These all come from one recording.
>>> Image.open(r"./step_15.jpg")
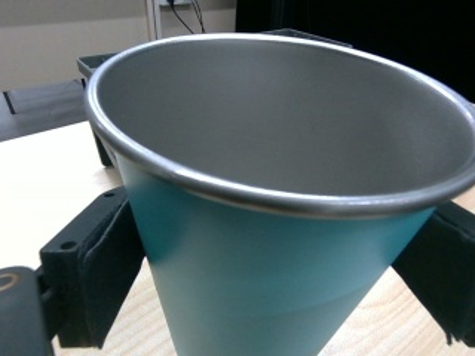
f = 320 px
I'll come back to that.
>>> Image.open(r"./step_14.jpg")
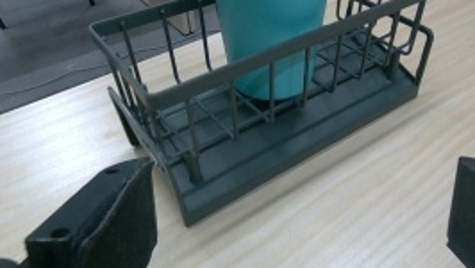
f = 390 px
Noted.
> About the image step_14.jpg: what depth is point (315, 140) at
287 mm
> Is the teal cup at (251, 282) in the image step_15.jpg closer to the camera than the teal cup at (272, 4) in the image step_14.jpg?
yes
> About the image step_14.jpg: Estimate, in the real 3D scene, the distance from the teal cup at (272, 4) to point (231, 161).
109 mm
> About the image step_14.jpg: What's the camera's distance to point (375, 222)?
245 mm
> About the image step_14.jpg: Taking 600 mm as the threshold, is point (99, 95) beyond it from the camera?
no
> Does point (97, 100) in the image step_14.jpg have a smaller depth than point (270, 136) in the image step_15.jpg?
no
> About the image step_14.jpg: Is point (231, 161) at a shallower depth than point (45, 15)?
yes
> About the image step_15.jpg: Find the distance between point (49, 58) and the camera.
1330 mm
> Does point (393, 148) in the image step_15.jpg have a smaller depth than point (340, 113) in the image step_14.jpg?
yes
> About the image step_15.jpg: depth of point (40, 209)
261 mm
